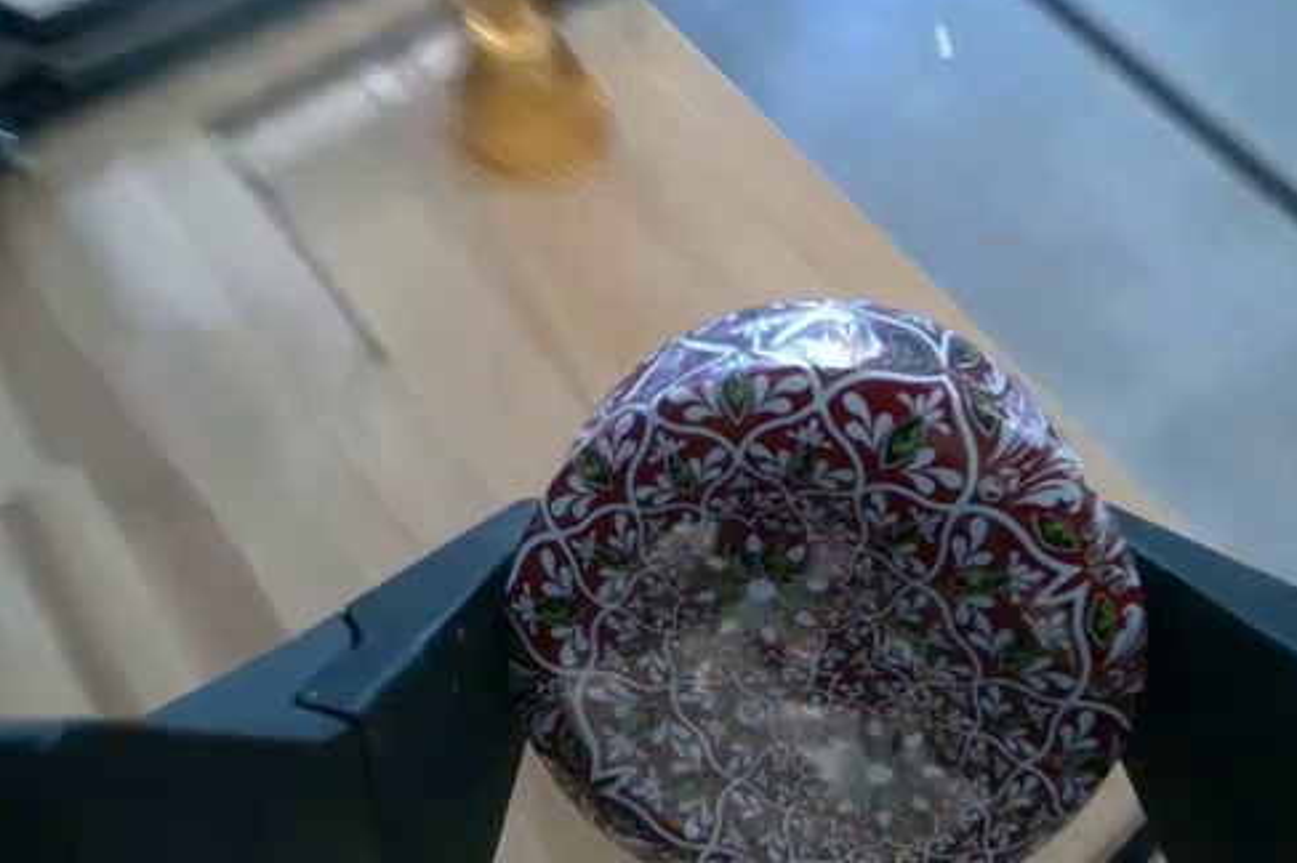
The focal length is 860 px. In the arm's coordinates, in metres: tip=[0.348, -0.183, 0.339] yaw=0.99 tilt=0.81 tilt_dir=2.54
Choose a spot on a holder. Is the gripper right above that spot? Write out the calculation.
Holder: pixel (826, 574)
Spot straight below the gripper: (822, 534)
Error right in the image ≈ -0.003 m
Error up in the image ≈ -0.013 m
Image right, in the arm's axes = (cos(yaw), sin(yaw)) = (cos(0.99), sin(0.99)) = (0.549, 0.836)
Image up, in the arm's axes = (-sin(yaw), cos(yaw)) = (-0.836, 0.549)
Move = error right × image right + error up × image up = -0.003 × (0.549, 0.836) + (-0.013) × (-0.836, 0.549) = (0.009, -0.010) m
Goal = tip + move = (0.348, -0.183) + (0.009, -0.010) = (0.357, -0.193) m
Distance to move = √(0.009² + (-0.010)²) = 0.013 m
Lined up (within 0.02 m)? 0.013 < 0.02, so yes
